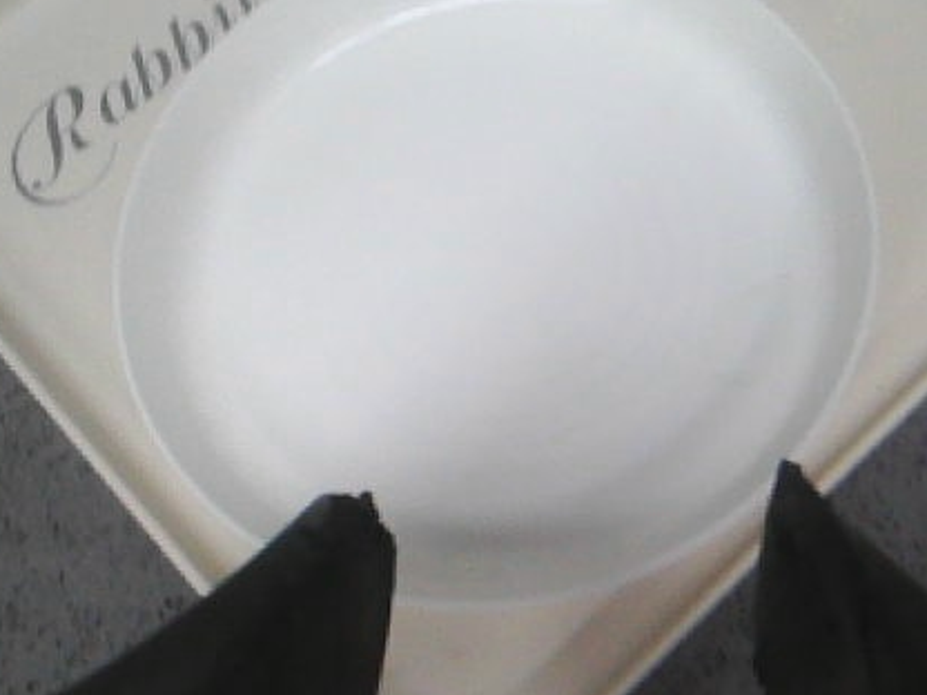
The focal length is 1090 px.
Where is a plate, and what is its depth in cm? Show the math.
Location: (495, 239)
Edge pixels: (117, 287), (873, 236)
Size in pixels = sqrt((873 - 117)^2 + (287 - 236)^2) = 758 px
True size: about 18.3 cm
Distance = focal length * true size / size in pixels = 1090 * 18.3 / 758 = 26.3 cm
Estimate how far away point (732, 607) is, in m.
0.253
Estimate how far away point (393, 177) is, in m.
0.290
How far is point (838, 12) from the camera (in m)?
0.301
